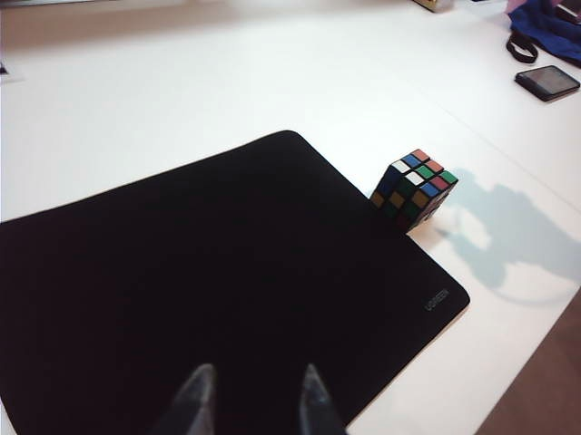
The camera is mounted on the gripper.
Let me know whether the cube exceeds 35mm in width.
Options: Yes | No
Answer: Yes
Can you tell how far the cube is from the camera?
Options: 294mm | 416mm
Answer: 416mm
